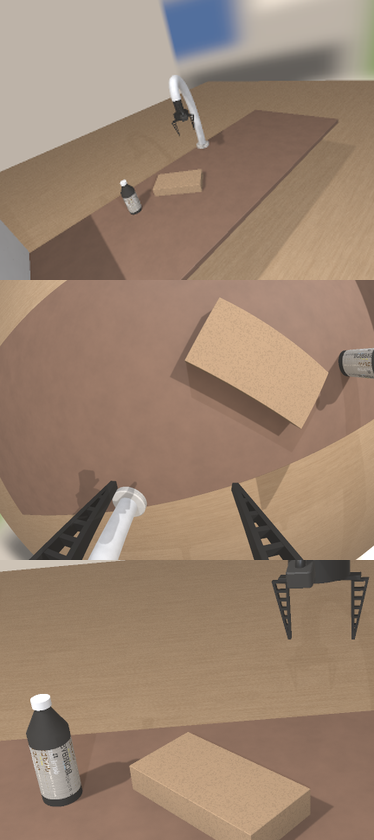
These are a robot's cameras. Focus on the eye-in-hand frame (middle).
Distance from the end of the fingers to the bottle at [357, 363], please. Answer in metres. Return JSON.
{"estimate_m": 0.429}
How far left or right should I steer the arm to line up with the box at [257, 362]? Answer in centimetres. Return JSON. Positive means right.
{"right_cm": 13.2}
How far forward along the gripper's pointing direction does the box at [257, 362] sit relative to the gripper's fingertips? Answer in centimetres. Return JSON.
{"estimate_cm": 18.9}
